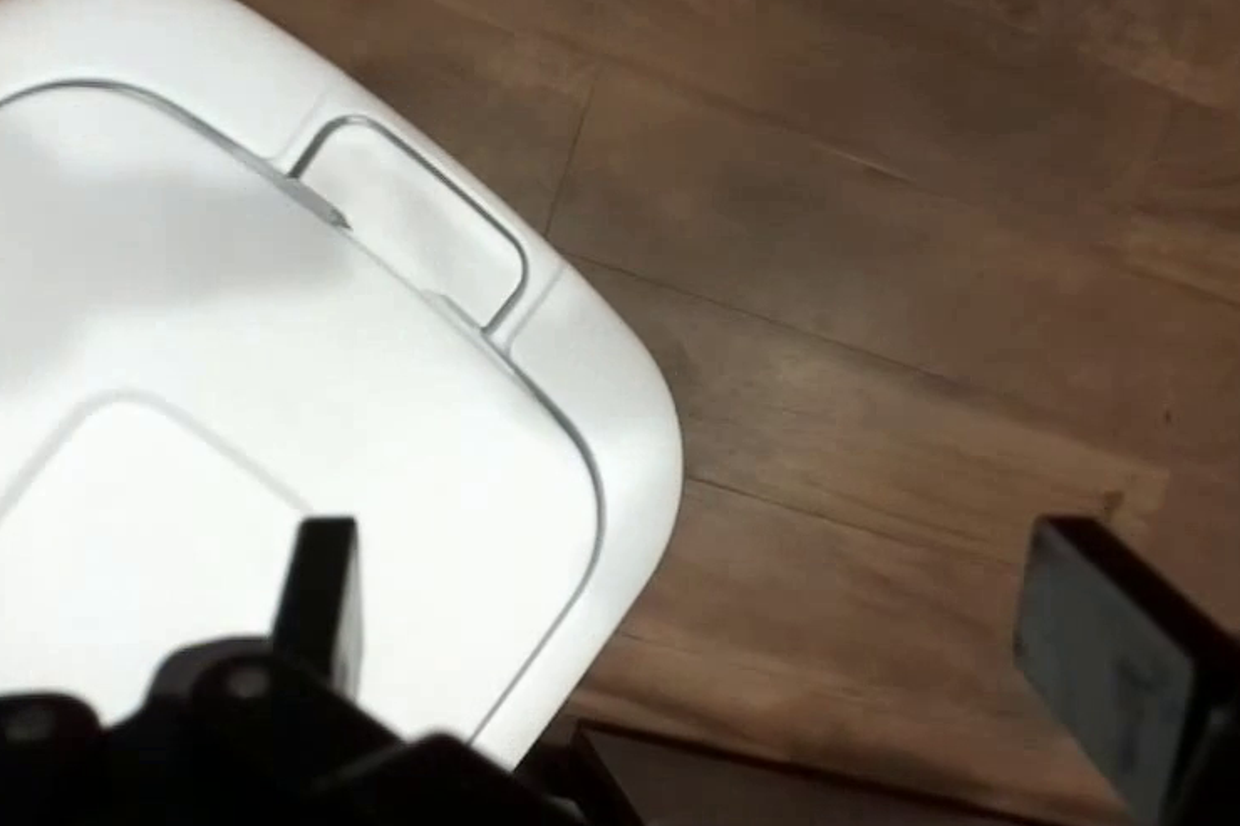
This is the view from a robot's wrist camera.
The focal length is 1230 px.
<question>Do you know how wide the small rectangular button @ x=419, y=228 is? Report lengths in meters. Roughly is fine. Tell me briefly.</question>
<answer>Edge to edge, the small rectangular button @ x=419, y=228 spans 0.04 meters.</answer>
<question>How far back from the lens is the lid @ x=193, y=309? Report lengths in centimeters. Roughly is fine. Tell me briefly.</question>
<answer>The lid @ x=193, y=309 is at a depth of 41 centimeters.</answer>
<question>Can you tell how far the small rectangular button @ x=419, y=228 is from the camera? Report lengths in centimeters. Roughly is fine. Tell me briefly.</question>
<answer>The small rectangular button @ x=419, y=228 is at a depth of 43 centimeters.</answer>
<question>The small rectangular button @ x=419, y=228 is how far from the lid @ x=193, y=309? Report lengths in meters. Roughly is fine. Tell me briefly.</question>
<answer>The lid @ x=193, y=309 and the small rectangular button @ x=419, y=228 are 0.08 meters apart.</answer>
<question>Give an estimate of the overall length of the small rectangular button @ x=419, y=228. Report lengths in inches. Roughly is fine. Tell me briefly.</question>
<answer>The physical length of the small rectangular button @ x=419, y=228 comes to roughly 3 inches.</answer>
